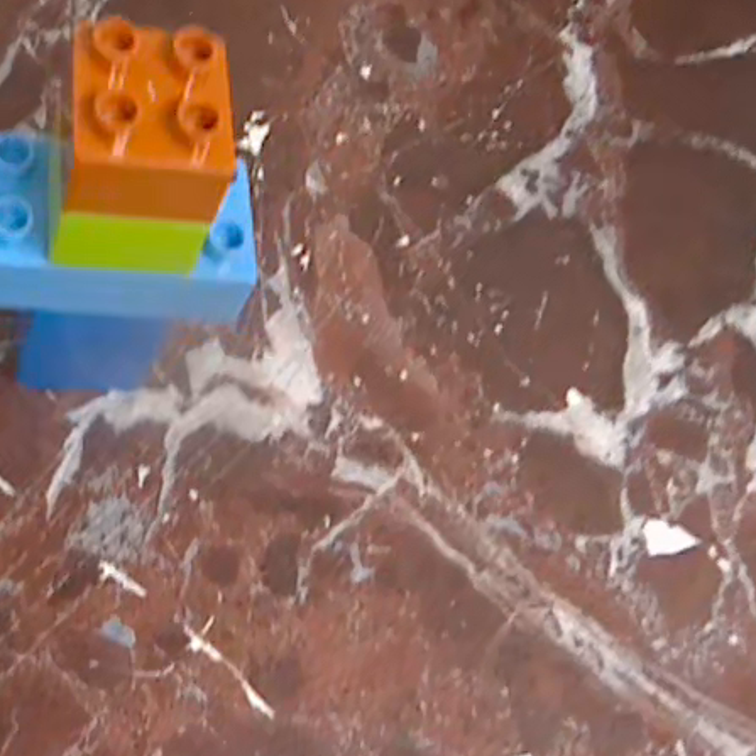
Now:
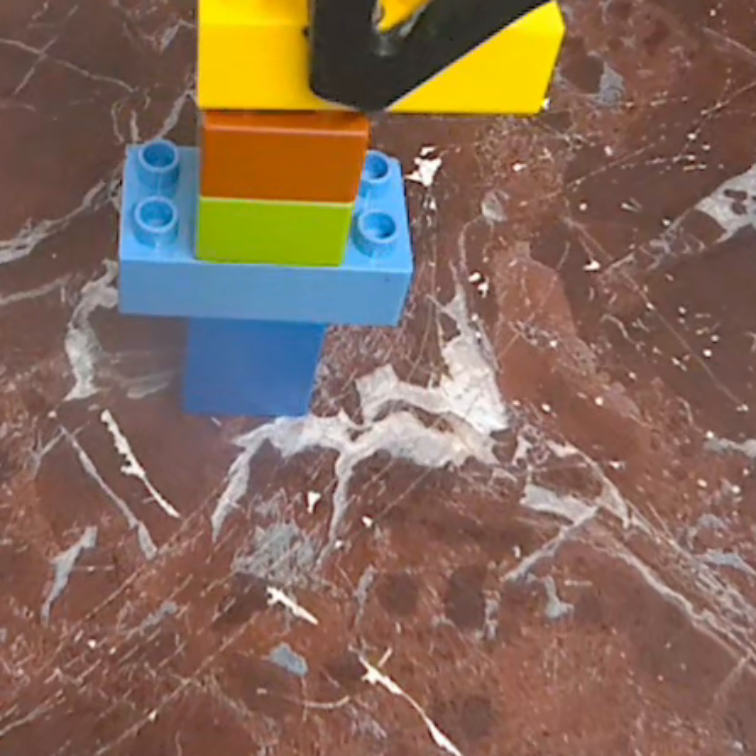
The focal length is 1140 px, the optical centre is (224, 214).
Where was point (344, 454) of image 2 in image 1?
[172, 428]
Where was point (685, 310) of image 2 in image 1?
[481, 287]
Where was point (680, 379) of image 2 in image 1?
[473, 354]
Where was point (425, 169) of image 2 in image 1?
[256, 136]
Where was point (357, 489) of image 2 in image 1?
[185, 463]
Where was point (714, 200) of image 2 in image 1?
[511, 179]
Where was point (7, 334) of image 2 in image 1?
out of view
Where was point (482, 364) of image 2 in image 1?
[302, 338]
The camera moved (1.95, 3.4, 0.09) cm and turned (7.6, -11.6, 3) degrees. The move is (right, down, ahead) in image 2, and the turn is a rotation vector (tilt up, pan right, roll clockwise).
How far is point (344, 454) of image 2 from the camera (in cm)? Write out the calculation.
In image 1: (172, 428)
Lens distortion: small, but non-square pixels can throw off triangulation
Depth ≈ 28.2 cm
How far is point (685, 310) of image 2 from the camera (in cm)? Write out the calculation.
In image 1: (481, 287)
Lens distortion: small
With the camera's turn undone = (481, 287) rotated by (-7.6, 11.6, -3) degrees = (754, 431)
Disparity in y = 431 - 310 = 121 px
Pixels from centre = 431 - 214 = 217 px
Depth = (focal length * move down - pixels from centre * move ahead) / disparity = (1140 * 3.4 - 217 * 0.09) / 121 = (3876 - 19.53) / 121 = 3856.47 / 121 = 31.9 cm
